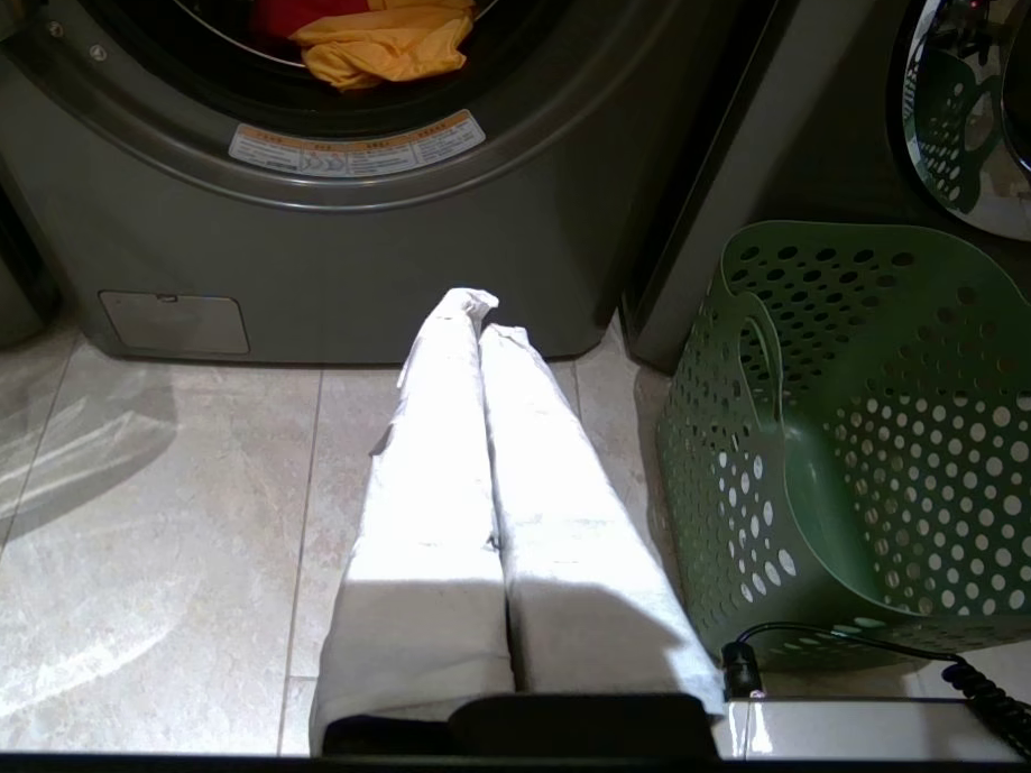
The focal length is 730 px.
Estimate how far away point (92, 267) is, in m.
0.798
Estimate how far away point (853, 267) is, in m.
0.738
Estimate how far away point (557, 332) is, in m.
0.920
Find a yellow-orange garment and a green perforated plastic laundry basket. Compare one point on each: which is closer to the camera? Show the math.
Yellow-orange garment: pixel (395, 42), depth ≈ 68.4 cm
Green perforated plastic laundry basket: pixel (899, 507), depth ≈ 77.5 cm
Depths: 68.4 < 77.5
Answer: yellow-orange garment
